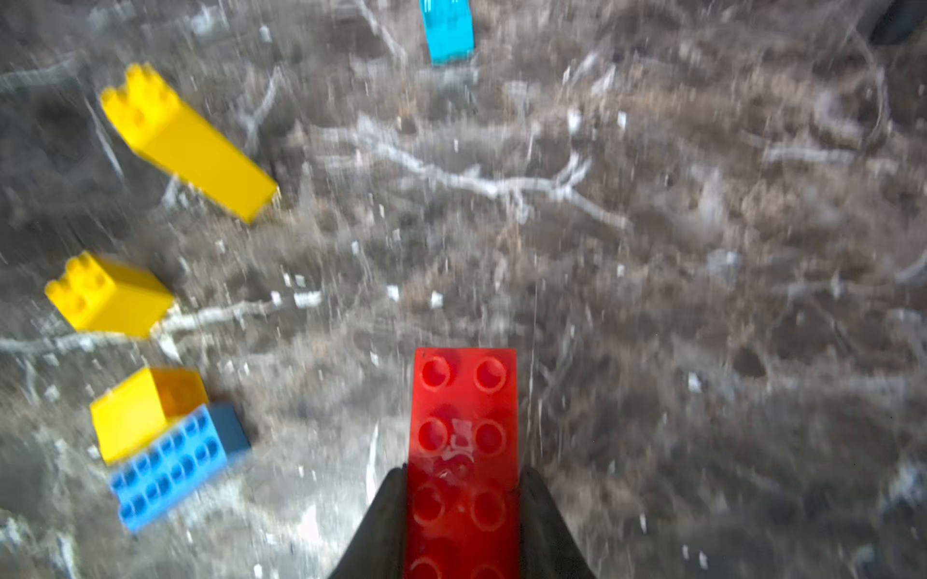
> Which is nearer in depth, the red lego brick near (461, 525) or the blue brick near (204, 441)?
The red lego brick, it seems.
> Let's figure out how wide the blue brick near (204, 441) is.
Around 3.4 centimeters across.
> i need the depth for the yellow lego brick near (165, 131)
It's about 16.3 centimeters away.
